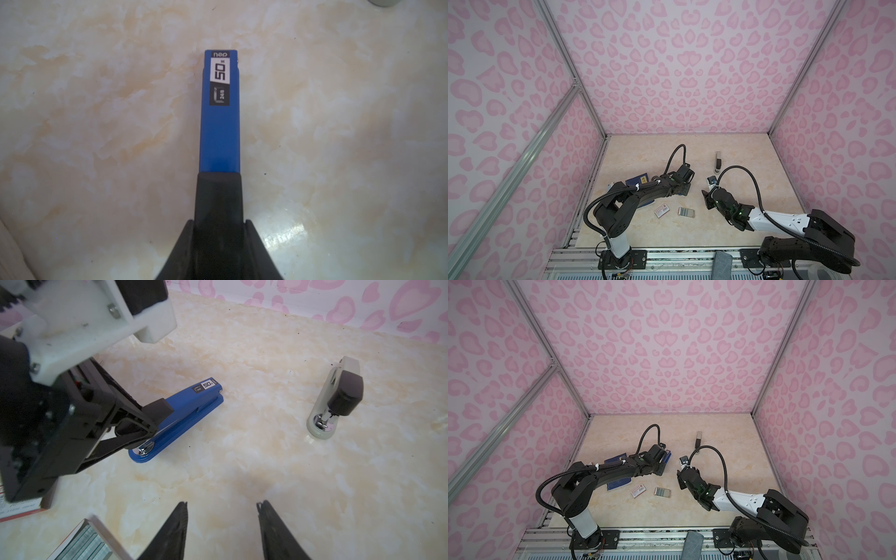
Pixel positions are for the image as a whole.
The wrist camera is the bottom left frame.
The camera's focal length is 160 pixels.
Q: Distance of the blue stapler near 187,408 from the lens?
[a] 20 centimeters
[b] 12 centimeters
A: [a]
Q: Gripper-frame vertical error to the blue stapler near 187,408? Round it.
A: Up: 1 centimeter
Q: How far do I shift left or right to line up with the blue stapler near 187,408?
[a] left: 4 centimeters
[b] right: 4 centimeters
A: [a]
